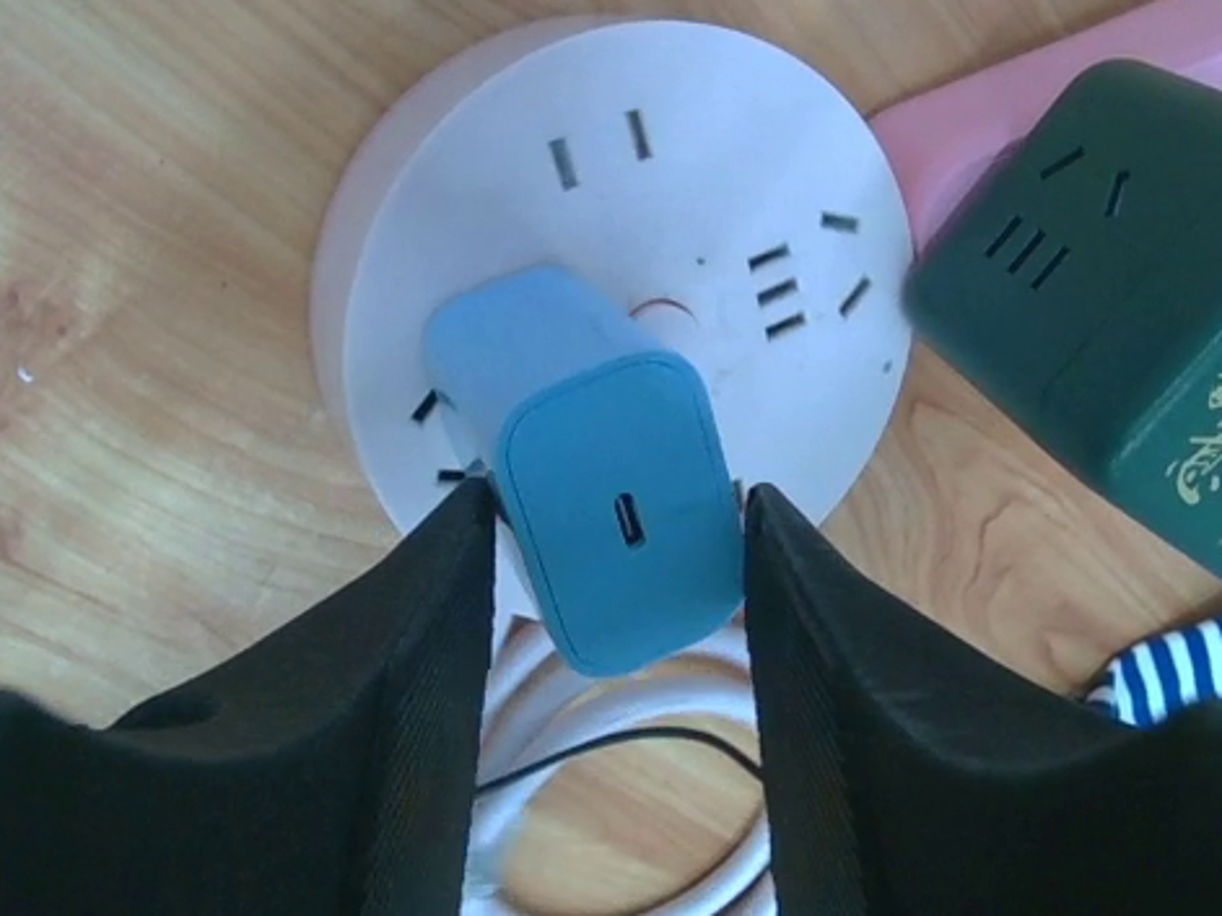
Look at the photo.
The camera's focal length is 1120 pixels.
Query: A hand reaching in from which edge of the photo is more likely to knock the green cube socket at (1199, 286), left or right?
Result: right
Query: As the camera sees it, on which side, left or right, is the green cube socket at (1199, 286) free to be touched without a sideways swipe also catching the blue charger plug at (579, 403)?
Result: right
